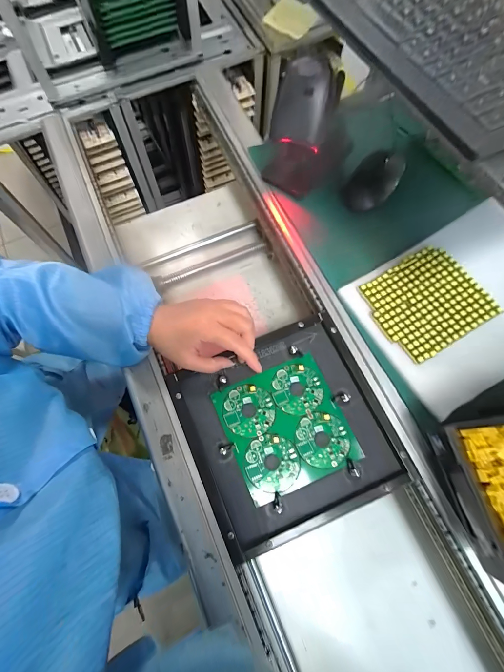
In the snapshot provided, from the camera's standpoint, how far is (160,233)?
0.57 meters

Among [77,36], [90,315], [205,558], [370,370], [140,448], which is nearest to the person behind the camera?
[205,558]

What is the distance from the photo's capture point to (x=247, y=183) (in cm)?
48.4

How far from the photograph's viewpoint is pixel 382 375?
0.35m

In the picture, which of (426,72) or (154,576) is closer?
(426,72)

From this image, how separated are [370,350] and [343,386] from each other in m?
0.06

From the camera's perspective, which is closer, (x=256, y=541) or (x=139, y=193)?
(x=256, y=541)

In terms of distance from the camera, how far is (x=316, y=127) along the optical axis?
371 millimetres

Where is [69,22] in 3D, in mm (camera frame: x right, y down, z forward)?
(-409, -680, 655)

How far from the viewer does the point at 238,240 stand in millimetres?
543

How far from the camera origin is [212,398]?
1.129 feet

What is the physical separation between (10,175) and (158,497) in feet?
3.74

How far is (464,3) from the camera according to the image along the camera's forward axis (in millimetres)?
312

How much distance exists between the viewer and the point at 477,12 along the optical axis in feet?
1.01

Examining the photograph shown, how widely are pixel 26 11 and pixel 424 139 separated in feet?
2.85

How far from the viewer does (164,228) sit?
575 mm

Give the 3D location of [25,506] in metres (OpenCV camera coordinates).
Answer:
(-0.191, 0.145, 0.198)

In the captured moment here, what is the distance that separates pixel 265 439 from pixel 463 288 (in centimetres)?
32.3

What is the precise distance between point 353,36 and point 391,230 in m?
0.26

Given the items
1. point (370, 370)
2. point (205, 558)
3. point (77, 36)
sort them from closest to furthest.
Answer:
point (205, 558), point (370, 370), point (77, 36)

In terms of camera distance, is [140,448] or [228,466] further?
[140,448]

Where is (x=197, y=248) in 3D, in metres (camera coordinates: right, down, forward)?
(-0.104, -0.154, 0.518)

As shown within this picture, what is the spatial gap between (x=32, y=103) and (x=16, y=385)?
0.64 m
